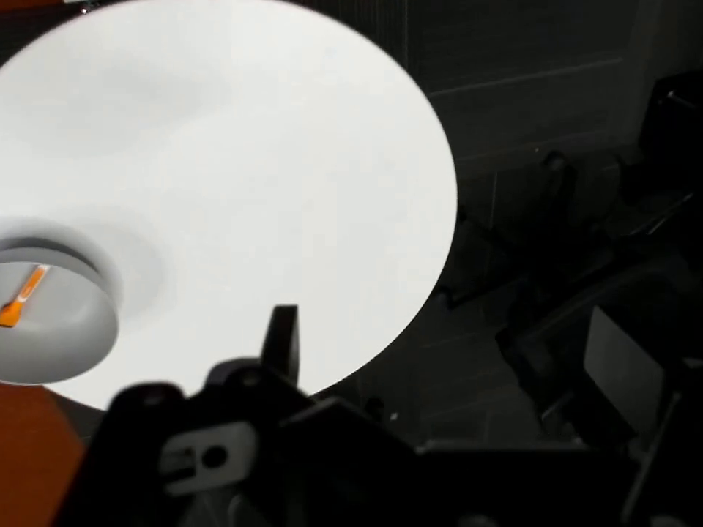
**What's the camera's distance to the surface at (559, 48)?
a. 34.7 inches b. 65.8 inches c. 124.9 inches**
b

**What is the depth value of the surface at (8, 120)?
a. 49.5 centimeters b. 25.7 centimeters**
a

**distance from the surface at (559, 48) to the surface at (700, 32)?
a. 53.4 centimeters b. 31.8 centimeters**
a

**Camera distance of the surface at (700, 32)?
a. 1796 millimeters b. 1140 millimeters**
a

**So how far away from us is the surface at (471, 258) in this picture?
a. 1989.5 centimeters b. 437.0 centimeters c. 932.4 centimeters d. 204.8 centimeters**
d

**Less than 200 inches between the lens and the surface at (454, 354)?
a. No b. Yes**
b

